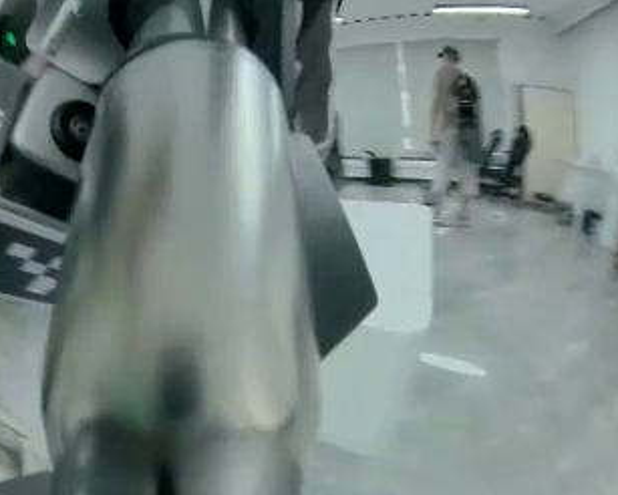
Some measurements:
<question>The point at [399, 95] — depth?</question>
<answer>Roughly 5.27 m.</answer>
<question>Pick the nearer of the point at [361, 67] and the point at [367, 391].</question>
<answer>The point at [367, 391] is closest.</answer>
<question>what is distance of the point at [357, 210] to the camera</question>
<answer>1.98 m, roughly.</answer>
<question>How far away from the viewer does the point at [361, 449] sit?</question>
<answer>1.01 m.</answer>
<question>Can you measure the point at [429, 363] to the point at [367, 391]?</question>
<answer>approx 0.75 m</answer>
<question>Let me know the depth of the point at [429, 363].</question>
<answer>I'd say 1.53 m.</answer>
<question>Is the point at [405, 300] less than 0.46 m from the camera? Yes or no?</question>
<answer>No</answer>
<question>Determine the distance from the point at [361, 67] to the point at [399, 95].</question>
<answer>About 0.78 m apart.</answer>
